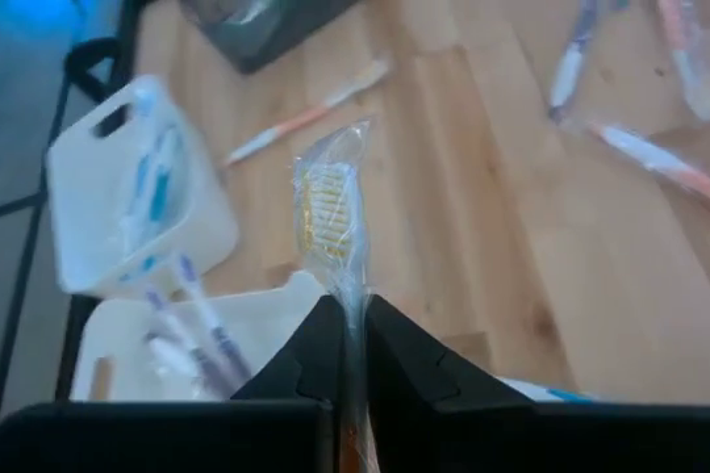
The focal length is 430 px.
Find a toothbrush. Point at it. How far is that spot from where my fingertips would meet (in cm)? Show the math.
Where the fingertips would meet: at (356, 314), depth ≈ 11.0 cm
Toothbrush: at (371, 76), depth ≈ 40.7 cm
Ahead = object depth - fingertip depth = 40.7 - 11.0 = 29.7 cm
Right of the fingertips ≈ 4.2 cm
Down from the fingertips ≈ -17.6 cm
Distance = sqrt(ahead^2 + right^2 + down^2) = sqrt(29.7^2 + 4.2^2 + (-17.6)^2) = 34.8 cm
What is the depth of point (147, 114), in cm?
44.6
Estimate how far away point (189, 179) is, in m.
0.44
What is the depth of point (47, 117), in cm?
230.4
